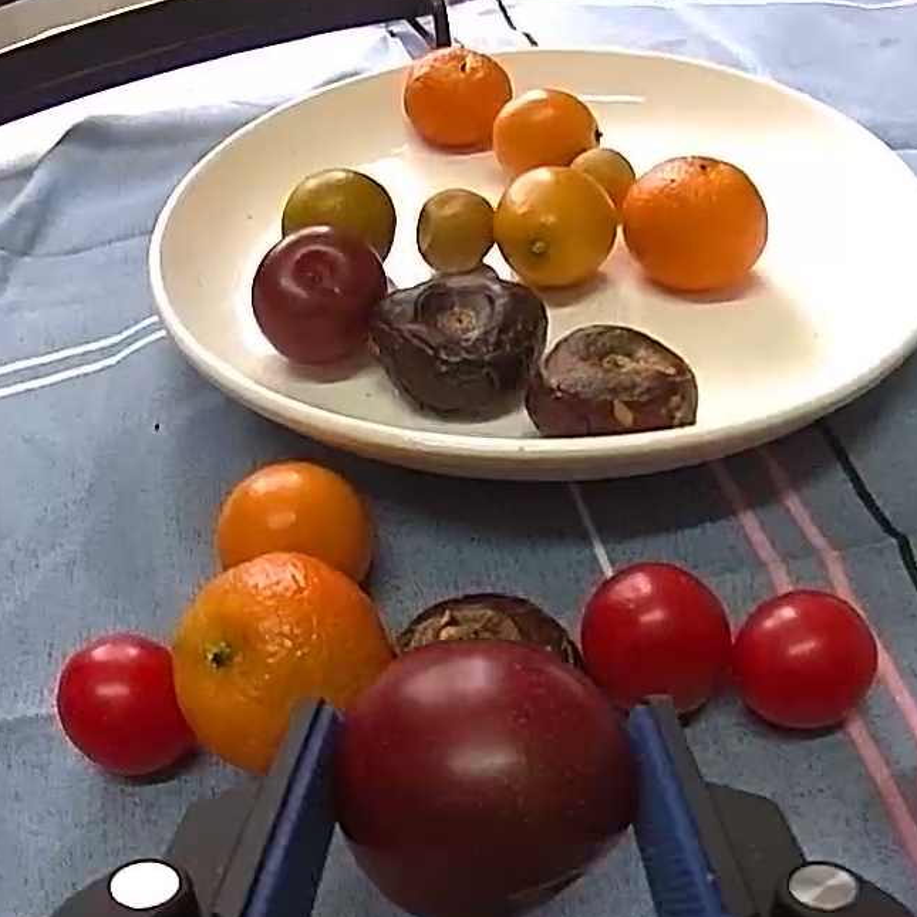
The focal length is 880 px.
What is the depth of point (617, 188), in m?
0.275
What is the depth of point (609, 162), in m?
0.277
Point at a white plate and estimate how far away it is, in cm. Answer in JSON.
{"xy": [845, 292], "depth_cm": 25.3}
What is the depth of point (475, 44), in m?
0.461
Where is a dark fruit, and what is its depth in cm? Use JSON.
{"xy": [481, 761], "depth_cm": 10.2}
